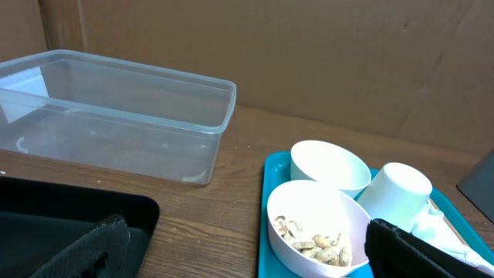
Give me the side offset to the teal tray @ <266, 255>, measured from the fingertips.
Answer: Right: 0.8 in.
Give me the side offset to the black tray @ <50, 211>, measured from the fingertips.
Answer: Left: 8.1 in.
The black tray @ <50, 211> is how far from the camera?
Answer: ~10.2 in.
Vertically, in the tool's frame, how far is it from the tool tip's line to the teal tray @ <266, 255>?
Answer: Down: 6.2 in.
How far does the hand have to reach forward to get level with the teal tray @ <266, 255>?
Answer: ~4.6 in.
